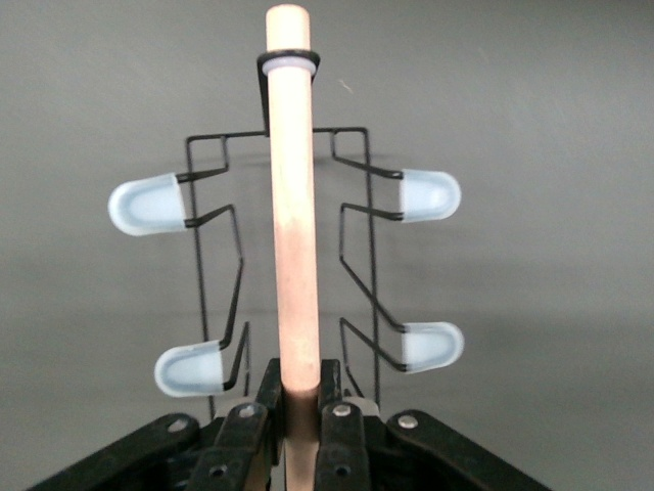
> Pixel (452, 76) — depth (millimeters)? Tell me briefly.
Pixel (452, 76) lies at roughly 364 mm from the camera.
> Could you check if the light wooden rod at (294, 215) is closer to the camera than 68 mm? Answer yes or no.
No
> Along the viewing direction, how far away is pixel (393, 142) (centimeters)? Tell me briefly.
In camera coordinates, pixel (393, 142) has a depth of 37.2 cm.
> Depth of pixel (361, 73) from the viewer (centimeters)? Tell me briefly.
Measured from the camera, pixel (361, 73) is 35.7 cm away.
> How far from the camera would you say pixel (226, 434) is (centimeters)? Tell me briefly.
In camera coordinates, pixel (226, 434) has a depth of 10.8 cm.
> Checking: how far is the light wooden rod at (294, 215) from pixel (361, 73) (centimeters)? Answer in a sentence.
The actual distance between the light wooden rod at (294, 215) and pixel (361, 73) is close to 27.6 cm.
